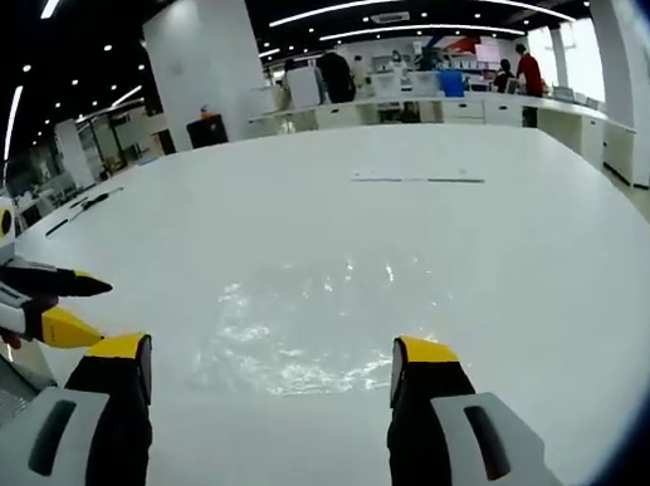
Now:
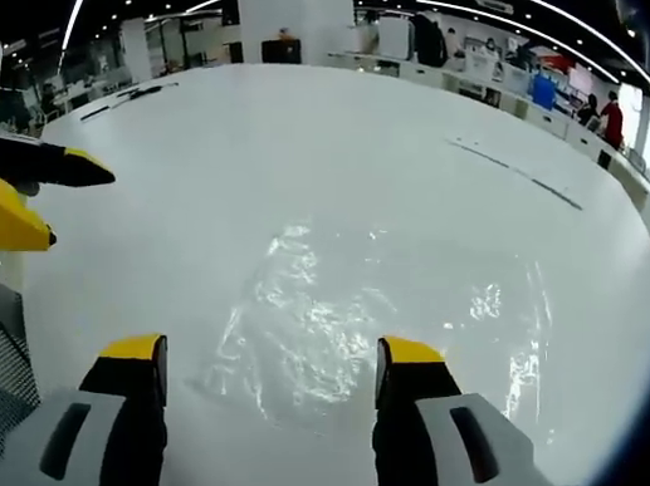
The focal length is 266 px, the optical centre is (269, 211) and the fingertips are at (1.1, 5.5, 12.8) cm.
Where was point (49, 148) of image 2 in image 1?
[64, 273]
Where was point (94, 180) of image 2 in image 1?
[99, 290]
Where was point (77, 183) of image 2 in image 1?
[88, 294]
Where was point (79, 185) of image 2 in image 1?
[90, 295]
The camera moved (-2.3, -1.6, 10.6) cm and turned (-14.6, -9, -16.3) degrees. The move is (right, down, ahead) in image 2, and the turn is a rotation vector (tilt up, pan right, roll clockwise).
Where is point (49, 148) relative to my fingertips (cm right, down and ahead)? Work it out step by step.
Same point in image 1: (64, 273)
Lens distortion: too large to triangulate
Depth ~ 15.3 cm
Right of the camera ~ -17.4 cm
Down from the camera ~ -5.0 cm
From the fingertips = (right, down, depth) - fingertips = (-17.4, -5.0, 15.3) - (1.1, 5.5, 12.8) = (-18.5, -10.5, 2.5) cm
Between the fingers? no
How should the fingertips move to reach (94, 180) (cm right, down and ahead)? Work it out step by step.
Same point in image 1: (99, 290)
Lens distortion: too large to triangulate
Depth ~ 18.6 cm
Right of the camera ~ -14.5 cm
Down from the camera ~ -2.6 cm
From the fingertips = (right, down, depth) - fingertips = (-14.5, -2.6, 18.6) - (1.1, 5.5, 12.8) = (-15.6, -8.1, 5.8) cm
Between the fingers? no
